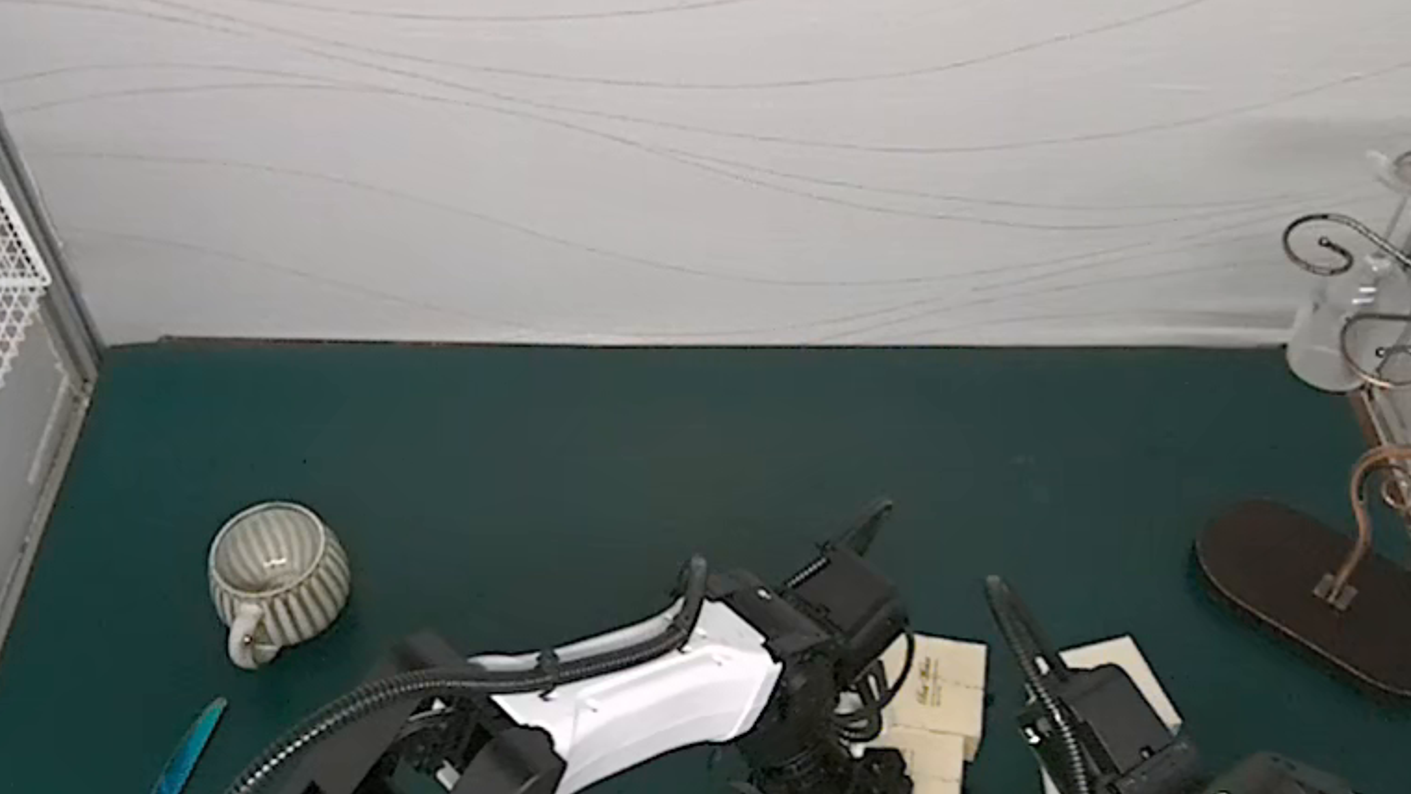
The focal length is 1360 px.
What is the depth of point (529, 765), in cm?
53.3
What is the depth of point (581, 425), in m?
1.207
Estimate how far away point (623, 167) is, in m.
1.129
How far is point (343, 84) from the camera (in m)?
1.058
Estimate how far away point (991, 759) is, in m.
0.973
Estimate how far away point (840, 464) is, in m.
1.180
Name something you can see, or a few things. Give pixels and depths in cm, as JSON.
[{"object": "grey ribbed ceramic mug", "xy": [279, 564], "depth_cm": 107.4}]
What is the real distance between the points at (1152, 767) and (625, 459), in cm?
60.0
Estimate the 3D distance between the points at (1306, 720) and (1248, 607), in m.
0.096
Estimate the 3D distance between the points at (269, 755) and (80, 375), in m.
0.897
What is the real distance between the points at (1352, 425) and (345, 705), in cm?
102.8
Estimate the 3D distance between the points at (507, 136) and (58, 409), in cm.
49.0
